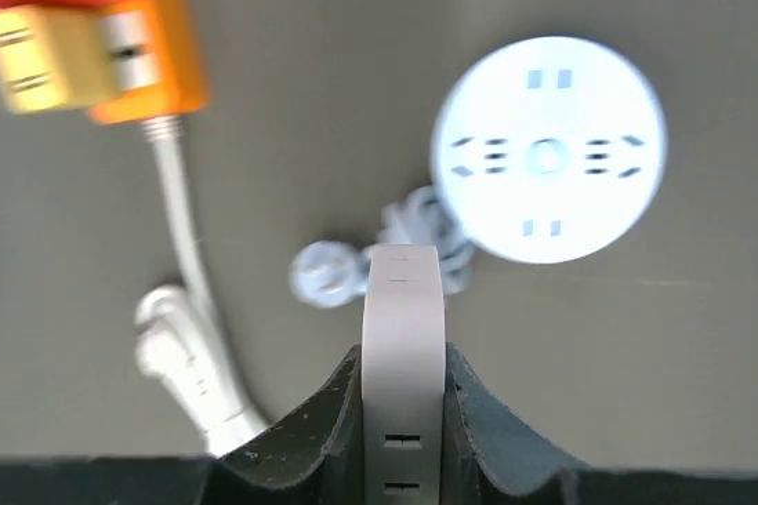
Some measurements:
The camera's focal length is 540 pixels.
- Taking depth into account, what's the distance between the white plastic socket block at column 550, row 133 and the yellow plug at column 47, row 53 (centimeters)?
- 21.7 centimeters
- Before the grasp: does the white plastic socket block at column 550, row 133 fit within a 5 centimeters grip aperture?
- no
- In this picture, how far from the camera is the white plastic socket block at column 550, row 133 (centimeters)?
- 23.9 centimeters
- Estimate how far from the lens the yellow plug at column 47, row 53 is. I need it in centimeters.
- 22.5 centimeters
